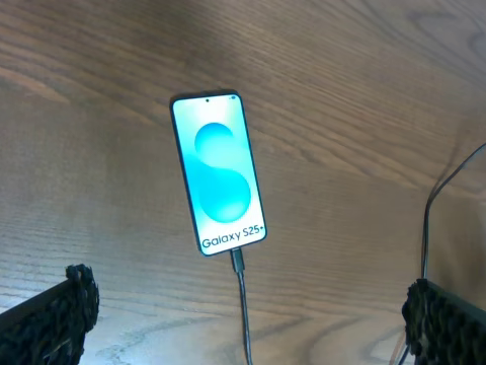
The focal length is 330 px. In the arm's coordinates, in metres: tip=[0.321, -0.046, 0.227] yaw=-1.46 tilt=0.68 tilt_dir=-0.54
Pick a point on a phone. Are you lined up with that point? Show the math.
Phone: at (210, 123)
Where the gripper would land if lowered straight down: (139, 235)
Gap right in the image ≈ 0.062 m
Gap up in the image ≈ 0.110 m
Image right, in the arm's axes = (cos(yaw), sin(yaw)) = (cos(-1.46), sin(-1.46)) = (0.111, -0.994)
Image up, in the arm's axes = (-sin(yaw), cos(yaw)) = (0.994, 0.111)
Move = gap right · image right + gap up · image up = 0.062 · (0.111, -0.994) + 0.110 · (0.994, 0.111) = (0.116, -0.049) m
New position = tip + move = (0.321, -0.046) + (0.116, -0.049) = (0.437, -0.095) m
Distance to move = √(0.116² + (-0.049)²) = 0.126 m
Lined up (within 0.02 m)? 0.126 ≥ 0.02, so no
